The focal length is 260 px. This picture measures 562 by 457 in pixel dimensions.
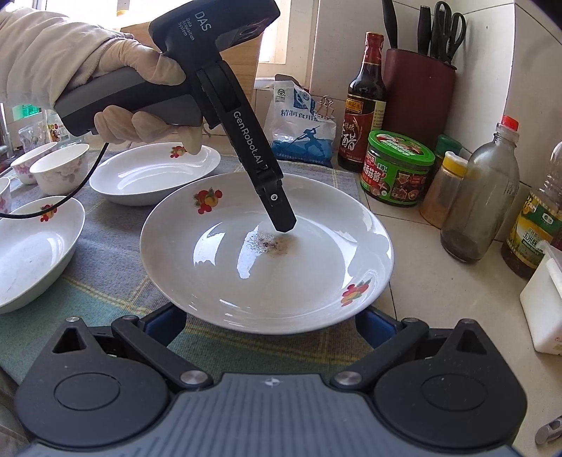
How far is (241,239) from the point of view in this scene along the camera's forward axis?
196 millimetres

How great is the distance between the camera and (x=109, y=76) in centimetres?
14.2

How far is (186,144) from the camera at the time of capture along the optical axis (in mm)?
193

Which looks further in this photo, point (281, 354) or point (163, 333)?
point (281, 354)

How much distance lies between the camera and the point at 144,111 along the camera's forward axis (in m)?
0.167

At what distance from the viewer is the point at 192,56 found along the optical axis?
5.07 inches

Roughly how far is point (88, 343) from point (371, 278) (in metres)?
0.142

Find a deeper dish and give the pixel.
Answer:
(32, 253)

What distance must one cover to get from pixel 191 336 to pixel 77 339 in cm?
10.3

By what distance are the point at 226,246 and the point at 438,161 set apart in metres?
0.316

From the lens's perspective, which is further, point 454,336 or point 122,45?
point 122,45

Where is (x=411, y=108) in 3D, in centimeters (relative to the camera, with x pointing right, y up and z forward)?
(23.1, 21.8, 34.7)

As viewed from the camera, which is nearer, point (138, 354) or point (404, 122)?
point (138, 354)

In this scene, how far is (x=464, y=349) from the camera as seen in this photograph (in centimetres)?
6.8

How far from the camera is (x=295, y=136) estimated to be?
0.412 metres

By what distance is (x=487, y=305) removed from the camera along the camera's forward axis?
19.8cm

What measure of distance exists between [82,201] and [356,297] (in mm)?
360

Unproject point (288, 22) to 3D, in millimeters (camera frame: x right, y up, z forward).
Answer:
(39, 514, 456)
